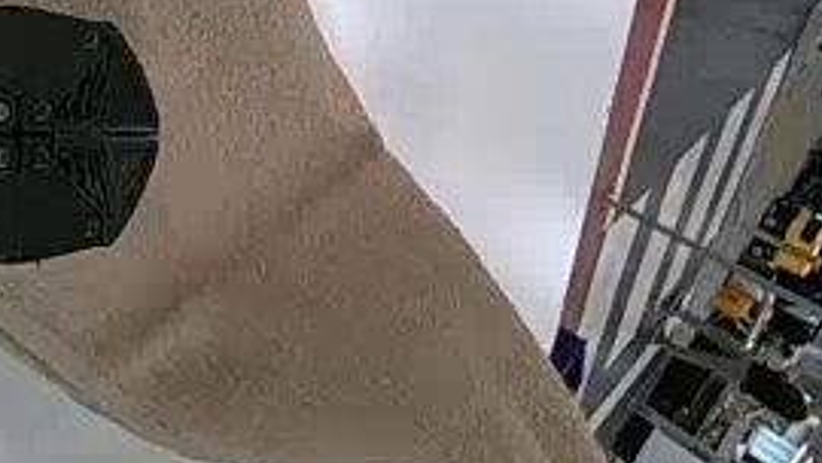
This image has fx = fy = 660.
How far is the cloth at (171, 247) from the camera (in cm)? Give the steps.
Real size ≈ 18.1 cm
Endpoints: (11, 343), (373, 129)
Apparent size = sqrt((373 - 11)^2 + (343 - 129)^2) = 421 px
Depth = focal length * real size / apparent size = 660 * 18.1 / 421 = 28.4 cm
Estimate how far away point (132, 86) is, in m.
0.181
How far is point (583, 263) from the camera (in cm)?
379.1
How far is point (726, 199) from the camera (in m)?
6.243
